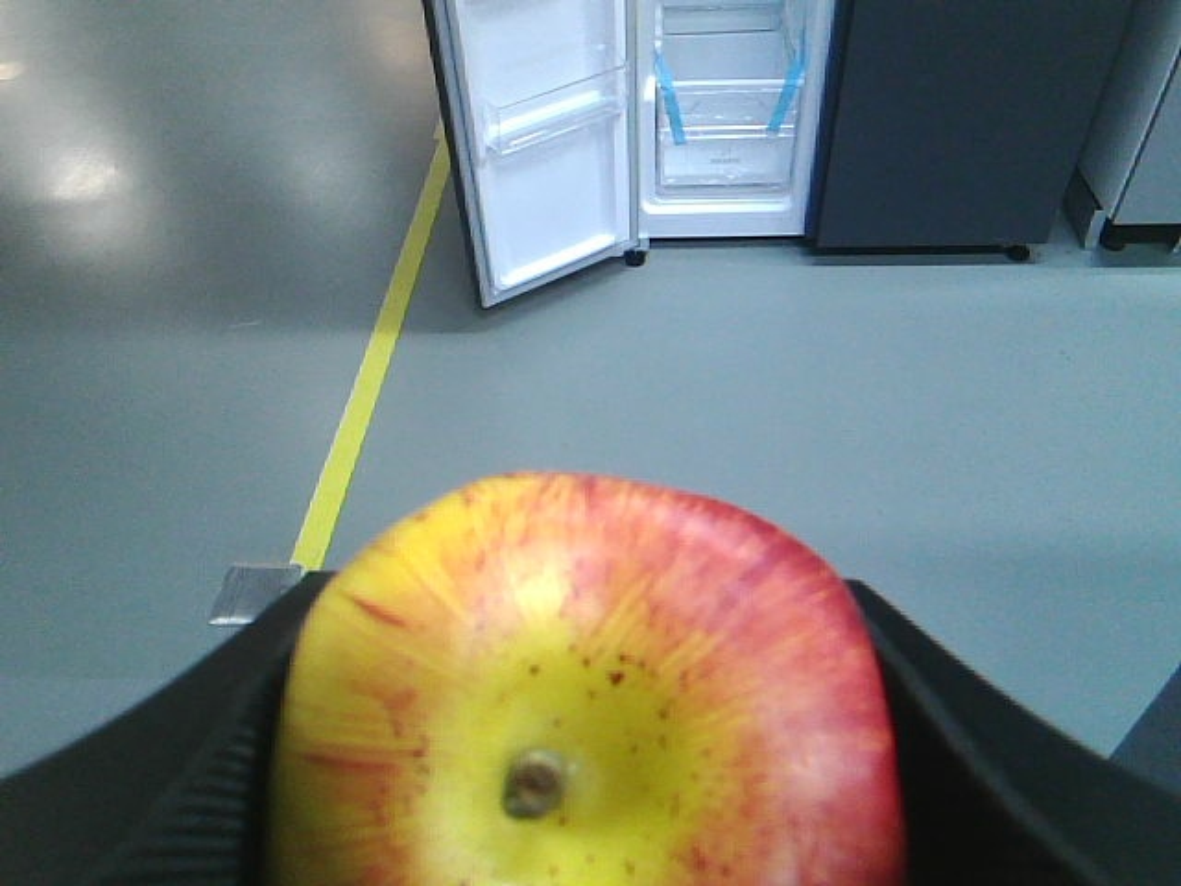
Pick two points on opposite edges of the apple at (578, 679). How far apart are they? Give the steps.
Real size: about 5.9 cm
Edges: (288, 679), (879, 679)
Size in pixels = 879 - 288 = 591 px
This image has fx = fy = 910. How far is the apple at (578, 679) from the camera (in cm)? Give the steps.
Distance = focal length * real size / size in pixels = 910 * 5.9 / 591 = 9.1 cm
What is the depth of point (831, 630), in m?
0.09
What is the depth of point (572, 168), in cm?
177.3
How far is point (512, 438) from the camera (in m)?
1.67
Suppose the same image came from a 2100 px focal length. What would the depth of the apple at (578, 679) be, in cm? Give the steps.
Distance = focal length * real size / size in pixels = 2100 * 5.9 / 591 = 21.0 cm
